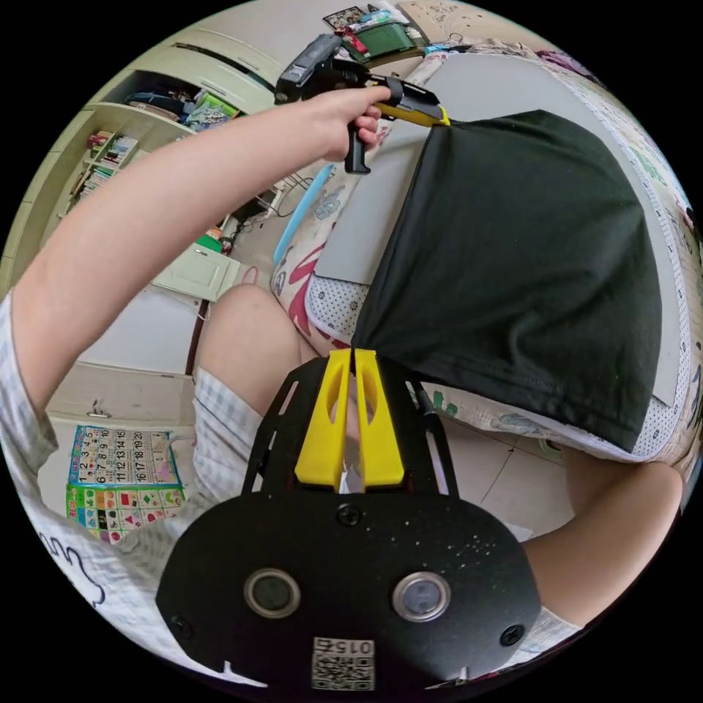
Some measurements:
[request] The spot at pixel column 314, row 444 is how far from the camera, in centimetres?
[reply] The depth is 6.7 centimetres.
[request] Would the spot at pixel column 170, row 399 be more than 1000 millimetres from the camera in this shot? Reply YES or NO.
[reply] YES
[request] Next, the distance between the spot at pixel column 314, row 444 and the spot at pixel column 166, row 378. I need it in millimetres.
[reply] About 2283 millimetres.
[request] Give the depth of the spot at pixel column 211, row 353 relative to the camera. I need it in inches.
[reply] Looks like 9.9 inches.
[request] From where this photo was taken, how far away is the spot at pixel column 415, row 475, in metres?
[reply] I'd say 0.058 metres.
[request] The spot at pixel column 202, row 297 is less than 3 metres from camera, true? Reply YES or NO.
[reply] YES
